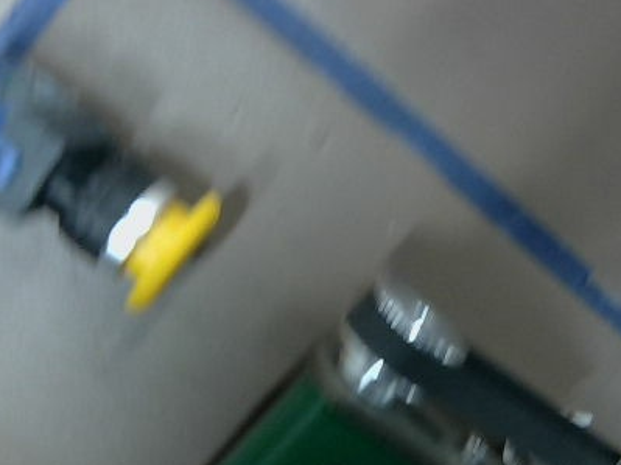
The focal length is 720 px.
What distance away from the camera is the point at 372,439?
16.3 centimetres

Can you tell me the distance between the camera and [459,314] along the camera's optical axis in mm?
229

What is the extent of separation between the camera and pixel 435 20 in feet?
0.676

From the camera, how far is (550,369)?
23.4 cm

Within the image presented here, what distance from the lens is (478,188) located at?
8.59 inches

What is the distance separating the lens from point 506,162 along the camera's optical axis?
21.6 centimetres

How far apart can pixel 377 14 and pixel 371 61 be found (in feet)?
0.042

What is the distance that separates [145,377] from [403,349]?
4.36 inches

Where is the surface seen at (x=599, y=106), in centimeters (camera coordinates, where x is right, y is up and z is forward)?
(8.6, 3.7, 21.1)

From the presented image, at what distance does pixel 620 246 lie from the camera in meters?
0.222

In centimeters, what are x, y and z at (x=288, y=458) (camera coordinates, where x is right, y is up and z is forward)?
(-0.5, -5.2, 16.5)

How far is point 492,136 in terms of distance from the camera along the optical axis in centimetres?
21.4

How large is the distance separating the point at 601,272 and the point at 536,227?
0.027 meters

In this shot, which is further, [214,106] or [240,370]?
[240,370]

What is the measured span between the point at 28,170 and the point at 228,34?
66 mm

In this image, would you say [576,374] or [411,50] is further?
[576,374]

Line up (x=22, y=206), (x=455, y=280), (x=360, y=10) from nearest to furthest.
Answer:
(x=22, y=206)
(x=360, y=10)
(x=455, y=280)

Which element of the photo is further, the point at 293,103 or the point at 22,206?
the point at 293,103

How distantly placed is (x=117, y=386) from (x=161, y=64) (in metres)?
0.104

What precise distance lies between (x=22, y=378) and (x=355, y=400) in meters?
0.129

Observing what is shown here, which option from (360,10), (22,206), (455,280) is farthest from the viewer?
(455,280)

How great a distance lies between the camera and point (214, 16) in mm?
207

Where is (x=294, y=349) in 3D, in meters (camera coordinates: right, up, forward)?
(-0.005, -0.038, 0.233)
